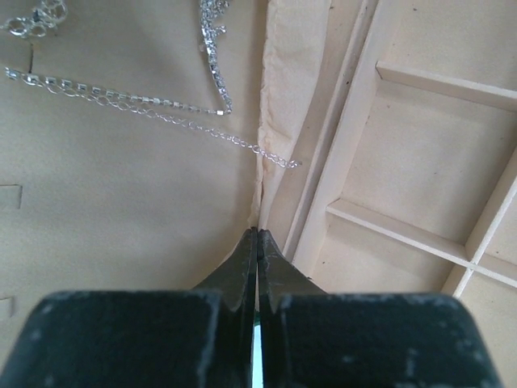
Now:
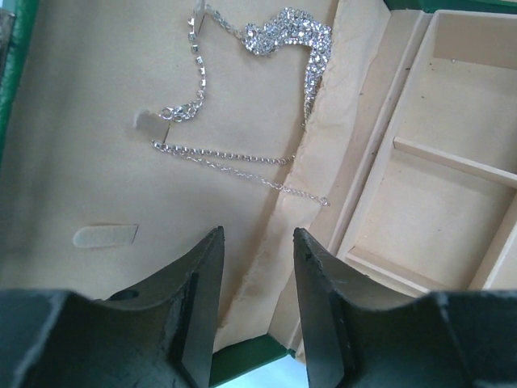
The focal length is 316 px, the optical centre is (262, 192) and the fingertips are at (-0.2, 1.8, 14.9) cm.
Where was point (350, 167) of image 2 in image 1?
[321, 103]
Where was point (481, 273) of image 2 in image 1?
[483, 221]
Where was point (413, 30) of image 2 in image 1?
out of view
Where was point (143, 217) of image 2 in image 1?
[27, 177]
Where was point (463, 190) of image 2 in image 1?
[463, 122]
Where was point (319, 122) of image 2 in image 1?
[279, 51]
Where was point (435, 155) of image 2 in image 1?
[429, 81]
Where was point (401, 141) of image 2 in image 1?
[387, 67]
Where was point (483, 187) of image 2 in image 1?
[488, 117]
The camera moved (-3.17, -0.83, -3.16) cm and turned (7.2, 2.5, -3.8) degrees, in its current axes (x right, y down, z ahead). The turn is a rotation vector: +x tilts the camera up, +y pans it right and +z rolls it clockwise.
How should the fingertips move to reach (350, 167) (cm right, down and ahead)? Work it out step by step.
In image 1: (321, 103)
Lens distortion: small
Corrected for the turn = (321, 103) rotated by (-7.2, -2.5, 3.8) degrees = (310, 149)
Disparity in x = 310 - 350 = -40 px
Pixels from centre = 310 - 262 = 48 px
Depth = (focal length * move right - pixels from centre * move ahead) / disparity = (316 * (-3.17) - 48 * (-3.16)) / (-40) = (-1001.72 - (-151.68)) / (-40) = -850.04 / (-40) = 21.3 cm
Right of the camera = (x - centre x) * depth / focal length = (350 - 262) * 21.3 / 316 = 5.9 cm
Down from the camera = (y - centre y) * depth / focal length = (167 - 192) * 21.3 / 316 = -1.7 cm
Offset = (right, down, depth) - fingertips = (5.9, -1.7, 21.3) - (-0.2, 1.8, 14.9) = (6.1, -3.5, 6.4) cm
Between the fingers? no
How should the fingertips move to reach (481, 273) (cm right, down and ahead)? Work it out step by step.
In image 1: (483, 221)
Lens distortion: small
Corrected for the turn = (483, 221) rotated by (-7.2, -2.5, 3.8) degrees = (464, 274)
Disparity in x = 464 - 481 = -17 px
Pixels from centre = 464 - 262 = 202 px
Depth = (focal length * move right - pixels from centre * move ahead) / disparity = (316 * (-3.17) - 202 * (-3.16)) / (-17) = (-1001.72 - (-638.32)) / (-17) = -363.4 / (-17) = 21.4 cm
Right of the camera = (x - centre x) * depth / focal length = (481 - 262) * 21.4 / 316 = 14.8 cm
Down from the camera = (y - centre y) * depth / focal length = (273 - 192) * 21.4 / 316 = 5.5 cm
Offset = (right, down, depth) - fingertips = (14.8, 5.5, 21.4) - (-0.2, 1.8, 14.9) = (15.0, 3.7, 6.5) cm
Between the fingers? no
